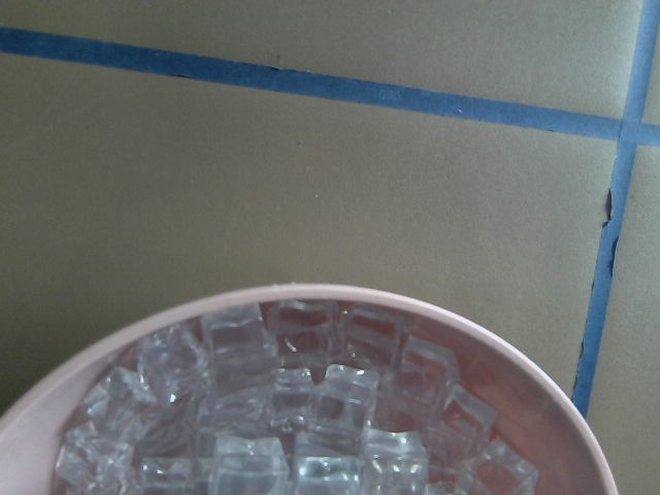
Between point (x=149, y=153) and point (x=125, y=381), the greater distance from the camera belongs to point (x=149, y=153).
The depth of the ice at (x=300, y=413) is 17.3 centimetres.
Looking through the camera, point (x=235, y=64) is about 20.6 centimetres away.
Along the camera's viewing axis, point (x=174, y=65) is 20.3 centimetres out.
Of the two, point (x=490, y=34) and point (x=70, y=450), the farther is point (x=490, y=34).
